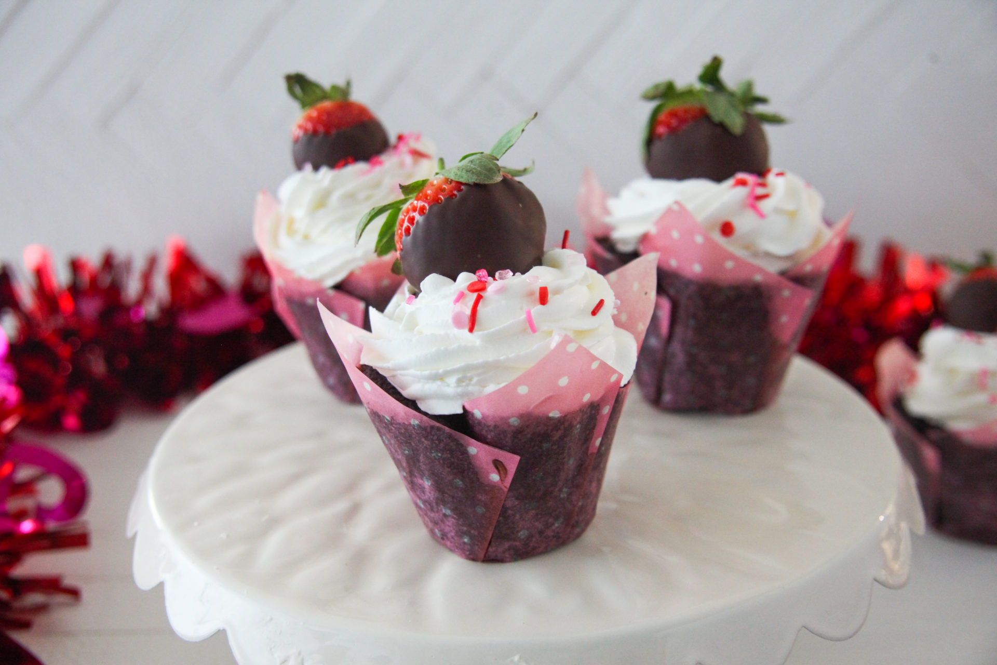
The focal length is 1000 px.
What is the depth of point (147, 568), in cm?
27.9
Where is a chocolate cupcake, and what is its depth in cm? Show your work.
Pixel: (497, 366)
Endpoints: (479, 154), (514, 557)
Size in pixels = sqrt((514 - 479)^2 + (557 - 154)^2) = 405 px
Actual size: about 10.3 cm
Depth = focal length * actual size / size in pixels = 1000 * 10.3 / 405 = 25.4 cm
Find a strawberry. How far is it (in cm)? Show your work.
Pixel: (465, 220)
Endpoints: (357, 237), (538, 201)
Size in pixels = sqrt((538 - 357)^2 + (237 - 201)^2) = 185 px
Actual size: about 4.7 cm
Depth = focal length * actual size / size in pixels = 1000 * 4.7 / 185 = 25.4 cm
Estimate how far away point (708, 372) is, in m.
0.345
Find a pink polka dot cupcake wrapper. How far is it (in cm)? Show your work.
Pixel: (520, 444)
Endpoints: (409, 492), (651, 310)
Size in pixels = sqrt((651 - 409)^2 + (492 - 310)^2) = 303 px
Actual size: about 7.8 cm
Depth = focal length * actual size / size in pixels = 1000 * 7.8 / 303 = 25.7 cm
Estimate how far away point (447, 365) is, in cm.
24.6
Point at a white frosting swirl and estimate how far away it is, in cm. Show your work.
Pixel: (498, 331)
Endpoints: (362, 359), (613, 303)
Size in pixels = sqrt((613 - 362)^2 + (359 - 303)^2) = 257 px
Actual size: about 6.4 cm
Depth = focal length * actual size / size in pixels = 1000 * 6.4 / 257 = 24.9 cm
